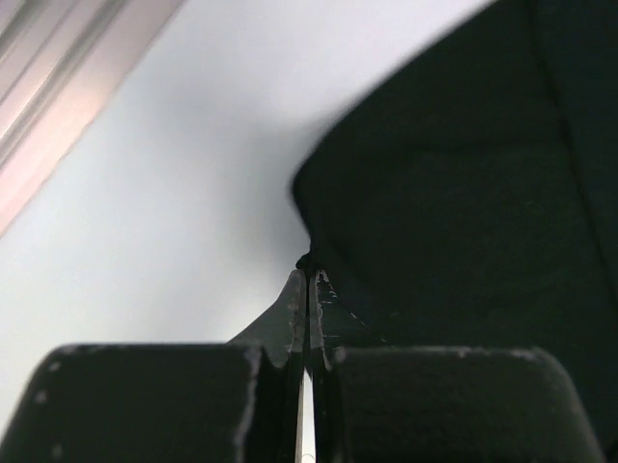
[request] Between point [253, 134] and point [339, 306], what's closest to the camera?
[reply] point [339, 306]
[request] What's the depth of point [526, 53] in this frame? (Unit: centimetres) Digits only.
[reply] 25.7
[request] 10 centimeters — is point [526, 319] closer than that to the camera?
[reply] nope
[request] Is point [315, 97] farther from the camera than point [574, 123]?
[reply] nope
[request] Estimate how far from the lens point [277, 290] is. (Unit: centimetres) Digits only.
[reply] 24.9
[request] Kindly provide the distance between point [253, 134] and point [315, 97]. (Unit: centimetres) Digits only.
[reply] 4.3
